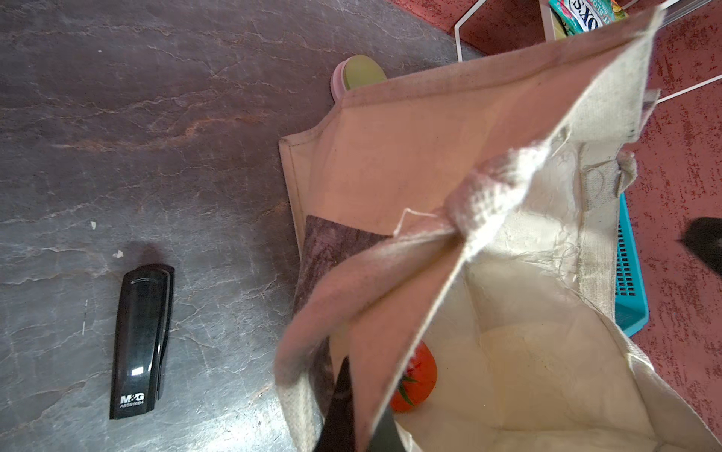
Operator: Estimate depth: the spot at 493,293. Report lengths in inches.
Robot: 12.0 inches
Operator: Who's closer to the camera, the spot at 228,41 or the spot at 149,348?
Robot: the spot at 149,348
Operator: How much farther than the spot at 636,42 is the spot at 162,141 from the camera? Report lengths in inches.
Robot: 6.8 inches
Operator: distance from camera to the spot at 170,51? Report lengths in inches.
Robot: 10.3 inches
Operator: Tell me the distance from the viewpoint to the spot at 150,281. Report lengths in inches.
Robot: 7.8 inches
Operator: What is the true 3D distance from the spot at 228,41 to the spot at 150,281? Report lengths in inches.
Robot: 10.1 inches
